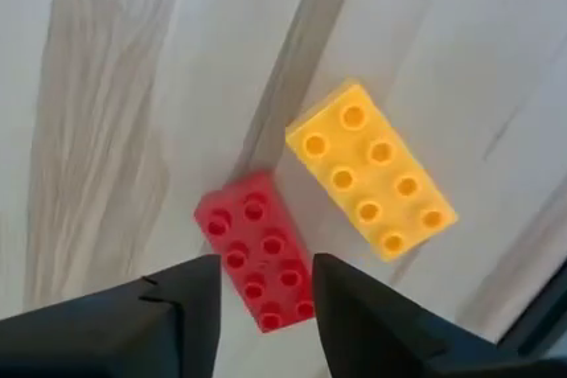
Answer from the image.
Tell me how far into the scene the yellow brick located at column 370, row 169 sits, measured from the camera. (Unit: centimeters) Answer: 16.2
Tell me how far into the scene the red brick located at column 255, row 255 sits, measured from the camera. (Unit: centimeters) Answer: 17.5
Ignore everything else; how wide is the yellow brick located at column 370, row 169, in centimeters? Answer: 3.4
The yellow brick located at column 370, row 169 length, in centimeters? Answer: 7.1
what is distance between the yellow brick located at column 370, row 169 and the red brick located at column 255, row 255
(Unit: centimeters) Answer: 5.6
